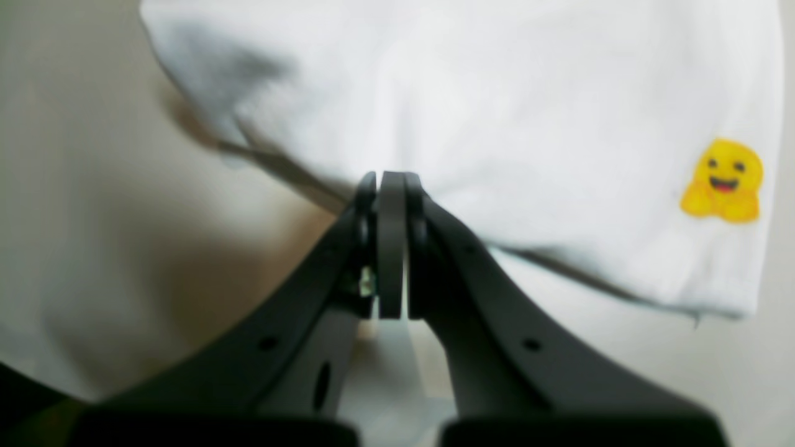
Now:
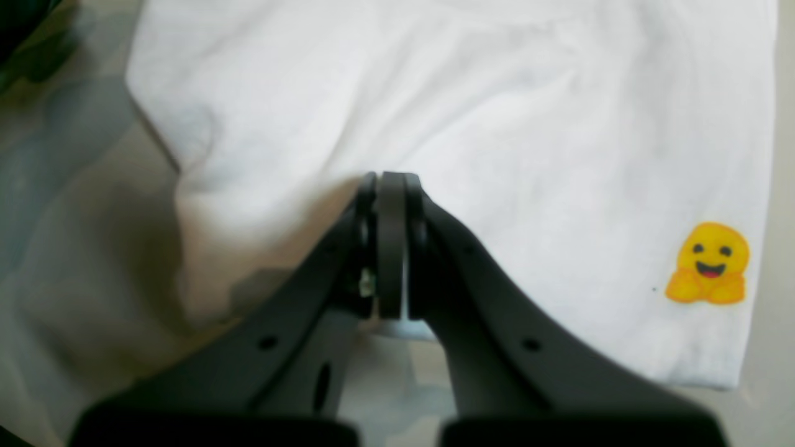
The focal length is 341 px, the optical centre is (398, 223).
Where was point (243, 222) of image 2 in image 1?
[276, 133]
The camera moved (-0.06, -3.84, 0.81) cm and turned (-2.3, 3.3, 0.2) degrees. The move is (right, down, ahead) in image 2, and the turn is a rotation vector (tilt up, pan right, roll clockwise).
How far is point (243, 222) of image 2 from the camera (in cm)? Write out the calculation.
Match in image 1: (276, 133)
Lens distortion: small
Corrected for the turn = (276, 133) rotated by (2.3, -3.3, -0.2) degrees = (251, 116)
Disparity in y = 116 - 222 = -106 px
Pixels from centre = 116 - 223 = -107 px
Depth = (focal length × move down - pixels from centre × move ahead) / disparity = (341 × (-3.84) - (-107) × 0.81) / (-106) = (-1309.44 - (-86.67)) / (-106) = -1222.77 / (-106) = 11.5 cm
